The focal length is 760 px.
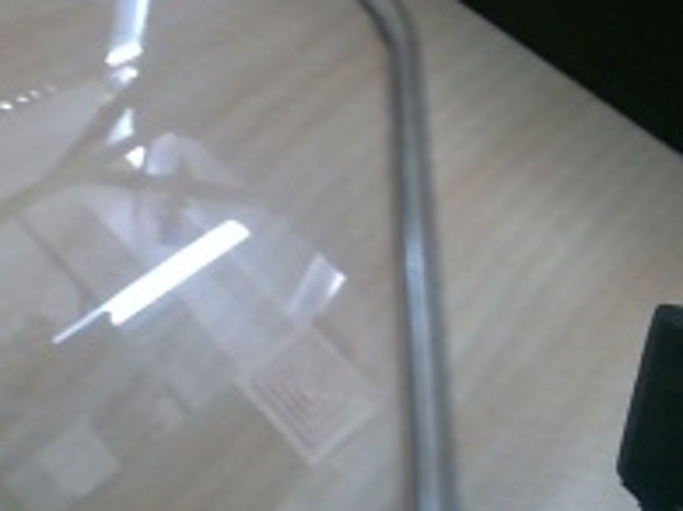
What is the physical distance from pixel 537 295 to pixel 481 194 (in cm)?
2.5

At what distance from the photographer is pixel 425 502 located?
121 mm

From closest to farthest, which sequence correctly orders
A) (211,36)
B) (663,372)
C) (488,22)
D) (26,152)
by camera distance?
(663,372)
(26,152)
(211,36)
(488,22)

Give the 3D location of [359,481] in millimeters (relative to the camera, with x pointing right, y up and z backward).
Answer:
(2, -35, -120)

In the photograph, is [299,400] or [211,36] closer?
[299,400]

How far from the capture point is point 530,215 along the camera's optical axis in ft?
0.537

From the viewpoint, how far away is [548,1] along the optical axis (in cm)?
18.7

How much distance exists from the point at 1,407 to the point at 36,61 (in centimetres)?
7.9

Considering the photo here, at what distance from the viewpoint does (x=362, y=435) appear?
12.5 centimetres

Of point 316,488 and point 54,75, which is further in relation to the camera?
point 54,75

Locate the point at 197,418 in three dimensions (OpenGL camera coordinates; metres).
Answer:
(-0.023, -0.026, -0.118)

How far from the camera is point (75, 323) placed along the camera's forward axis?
12.1 cm

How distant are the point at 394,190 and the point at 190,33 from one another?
0.058m

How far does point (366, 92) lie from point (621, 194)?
0.058m

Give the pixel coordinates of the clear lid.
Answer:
(152, 341)

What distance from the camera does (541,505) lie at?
0.127m

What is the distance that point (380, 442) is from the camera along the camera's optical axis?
0.410ft

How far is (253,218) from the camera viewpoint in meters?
0.144
